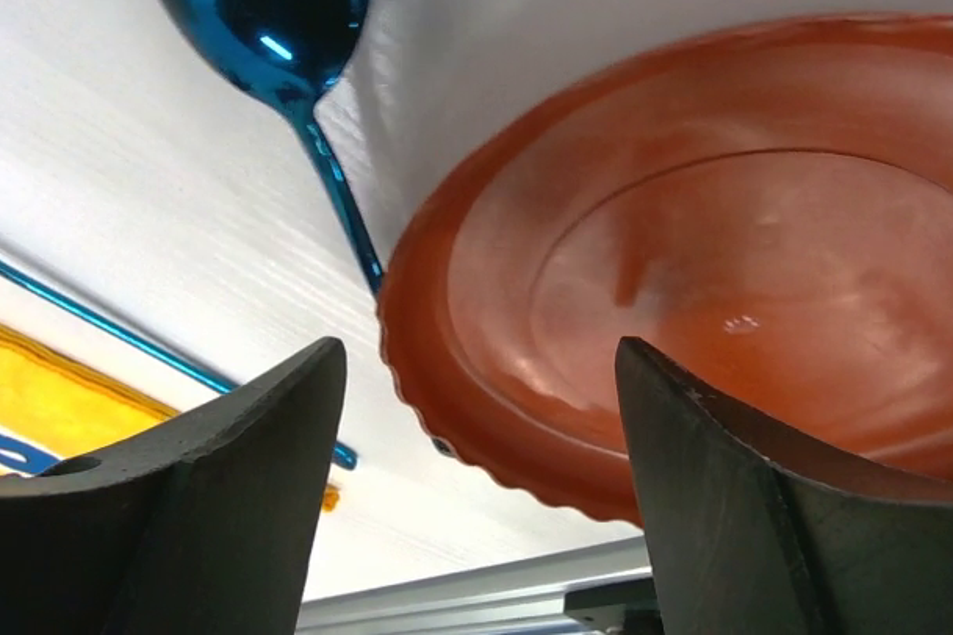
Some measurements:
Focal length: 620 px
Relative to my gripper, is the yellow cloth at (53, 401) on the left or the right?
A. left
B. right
A. left
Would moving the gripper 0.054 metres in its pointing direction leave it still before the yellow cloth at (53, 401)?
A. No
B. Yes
A. No
